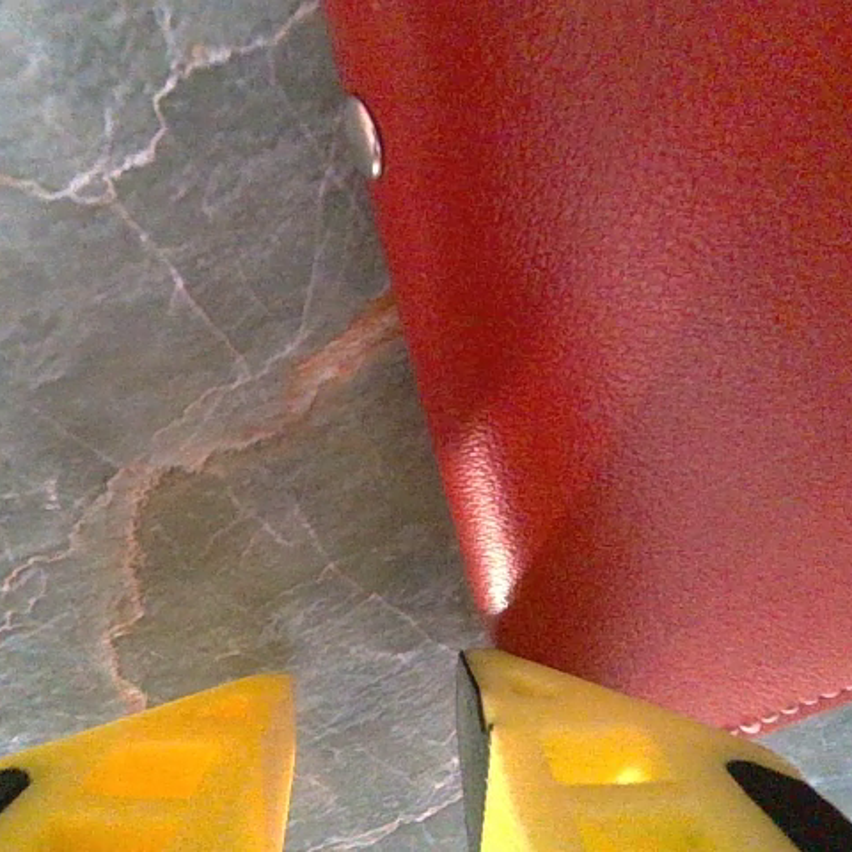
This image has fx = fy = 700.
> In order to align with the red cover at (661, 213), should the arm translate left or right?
Right, as far as I can tell.
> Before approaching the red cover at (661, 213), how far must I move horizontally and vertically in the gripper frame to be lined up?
It's 3.0 cm right and 6.0 cm up.
